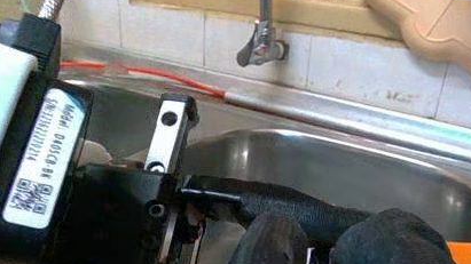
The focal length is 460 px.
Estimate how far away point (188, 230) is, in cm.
16.6
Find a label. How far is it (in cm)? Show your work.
Location: (40, 158)
Endpoints: (23, 225), (68, 95)
Size in pixels = sqrt((68 - 23)**2 + (225 - 95)**2) = 138 px
Real size ~ 3.1 cm
Depth = focal length * real size / size in pixels = 460 * 3.1 / 138 = 10.3 cm
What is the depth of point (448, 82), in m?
0.558
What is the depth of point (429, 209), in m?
0.513
